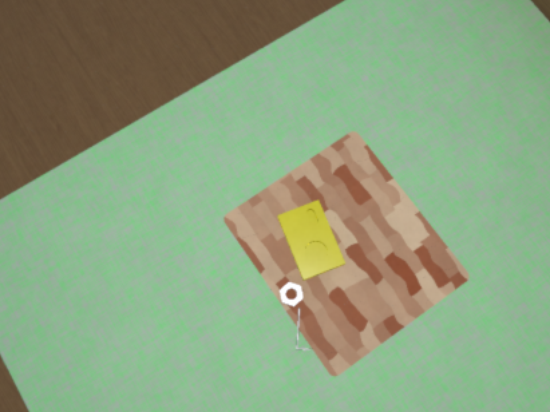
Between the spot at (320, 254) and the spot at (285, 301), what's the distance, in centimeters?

approximately 10cm

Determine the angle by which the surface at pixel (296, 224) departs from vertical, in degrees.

approximately 90 degrees

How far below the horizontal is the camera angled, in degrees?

approximately 74 degrees

